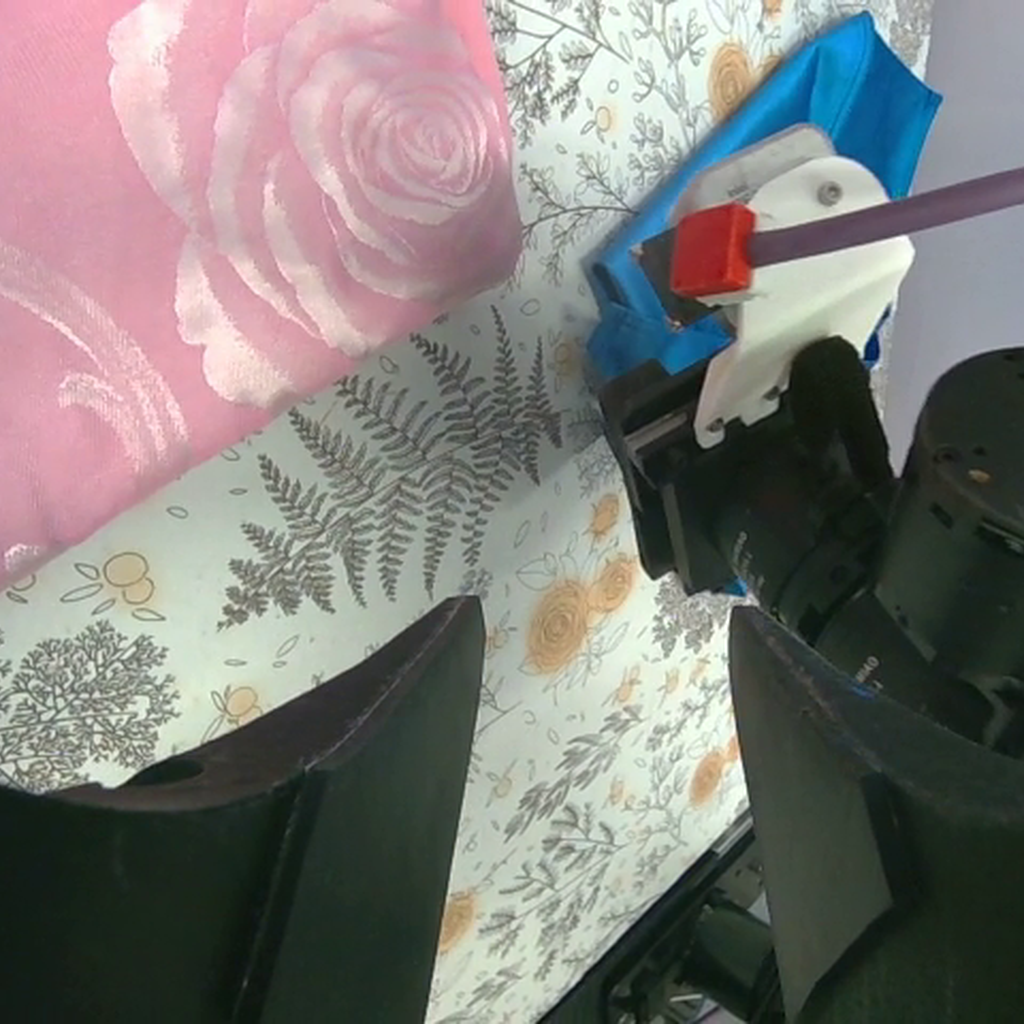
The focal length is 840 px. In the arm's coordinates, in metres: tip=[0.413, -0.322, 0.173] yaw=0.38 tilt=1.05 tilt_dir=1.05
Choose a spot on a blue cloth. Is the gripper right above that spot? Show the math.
Blue cloth: pixel (848, 86)
Going straight down, the gripper lands at: (181, 487)
Gap right in the picture: about 0.358 m
Gap up in the picture: about 0.148 m
Picture right, in the arm's axes = (cos(yaw), sin(yaw)) = (cos(0.38), sin(0.38)) = (0.929, 0.371)
Picture up, in the arm's axes = (-sin(yaw), cos(yaw)) = (-0.371, 0.929)
Move = gap right * picture right + gap up * picture up = 0.358 * (0.929, 0.371) + 0.148 * (-0.371, 0.929) = (0.278, 0.270) m
Target = tip + move = (0.413, -0.322) + (0.278, 0.270) = (0.691, -0.052) m
Length of the move = sqrt(0.278^2 + 0.270^2) = 0.388 m
Lined up (within 0.02 m)? 0.388 >= 0.02, so no
